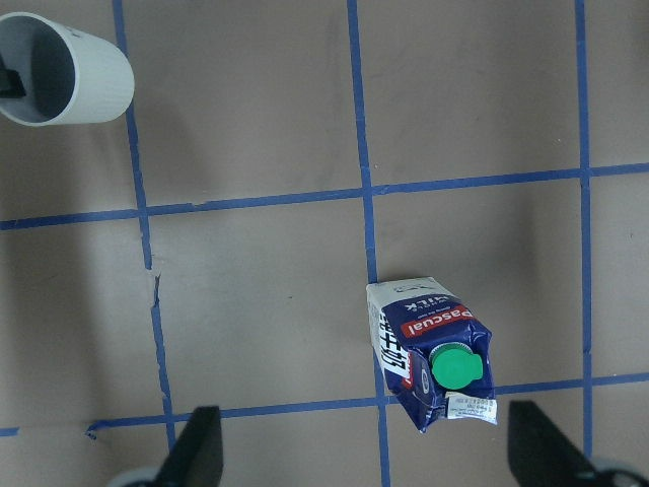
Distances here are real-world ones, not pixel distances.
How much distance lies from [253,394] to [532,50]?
0.485 metres

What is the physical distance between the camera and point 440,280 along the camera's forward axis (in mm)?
527

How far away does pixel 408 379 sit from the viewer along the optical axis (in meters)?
0.384

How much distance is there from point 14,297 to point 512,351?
0.566m

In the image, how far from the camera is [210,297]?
52.9cm

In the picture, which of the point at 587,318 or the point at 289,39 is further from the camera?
the point at 587,318

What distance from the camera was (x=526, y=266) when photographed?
0.526 m

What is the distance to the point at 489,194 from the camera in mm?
515

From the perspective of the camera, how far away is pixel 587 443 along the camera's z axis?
1.814 ft

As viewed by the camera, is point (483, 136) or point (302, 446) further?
point (302, 446)

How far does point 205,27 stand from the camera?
1.611 ft

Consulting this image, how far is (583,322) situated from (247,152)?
42.1 cm

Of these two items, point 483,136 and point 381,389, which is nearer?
point 483,136

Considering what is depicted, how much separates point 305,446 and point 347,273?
0.212 m

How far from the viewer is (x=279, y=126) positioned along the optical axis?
50.4cm

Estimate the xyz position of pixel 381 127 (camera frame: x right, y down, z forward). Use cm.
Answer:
(5.9, -12.4, 50.5)

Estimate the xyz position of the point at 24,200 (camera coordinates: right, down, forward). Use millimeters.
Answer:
(-330, -47, 514)

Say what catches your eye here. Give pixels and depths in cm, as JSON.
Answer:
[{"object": "carton", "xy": [431, 350], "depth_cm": 34.7}]
